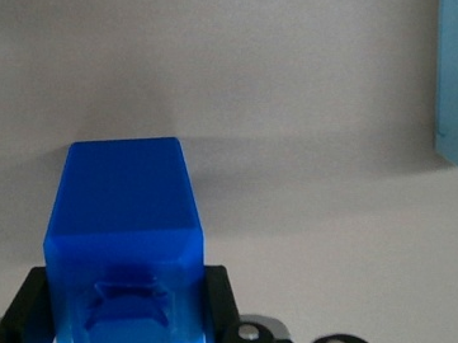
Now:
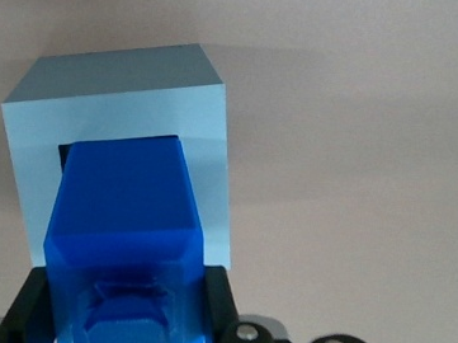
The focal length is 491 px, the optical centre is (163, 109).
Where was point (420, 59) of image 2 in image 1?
out of view
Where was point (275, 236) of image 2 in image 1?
out of view
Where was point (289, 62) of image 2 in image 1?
out of view
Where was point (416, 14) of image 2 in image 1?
out of view
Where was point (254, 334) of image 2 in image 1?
on the gripper
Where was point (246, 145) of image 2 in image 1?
out of view
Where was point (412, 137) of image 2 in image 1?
out of view
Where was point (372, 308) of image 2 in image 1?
out of view
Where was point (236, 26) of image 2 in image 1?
out of view
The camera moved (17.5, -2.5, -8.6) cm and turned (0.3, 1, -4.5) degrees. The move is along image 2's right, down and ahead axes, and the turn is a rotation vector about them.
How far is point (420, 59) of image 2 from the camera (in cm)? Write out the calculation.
Same point in image 1: out of view, so can't triangulate
Depth by eye ≈ 28.5 cm
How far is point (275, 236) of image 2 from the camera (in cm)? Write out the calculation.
Same point in image 1: out of view, so can't triangulate
Depth by eye ≈ 31.7 cm
